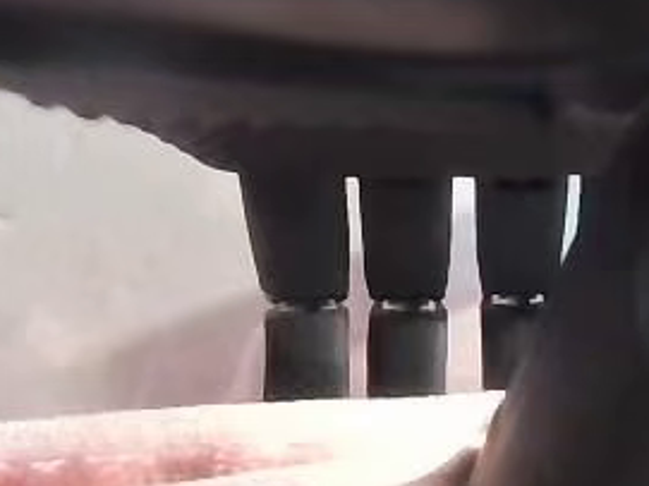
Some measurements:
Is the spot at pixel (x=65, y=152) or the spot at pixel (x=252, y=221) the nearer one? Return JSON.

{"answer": "spot at pixel (x=252, y=221)"}

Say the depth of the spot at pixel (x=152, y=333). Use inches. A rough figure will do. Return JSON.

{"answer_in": 9}

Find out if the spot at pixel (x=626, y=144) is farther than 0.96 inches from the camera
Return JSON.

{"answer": true}

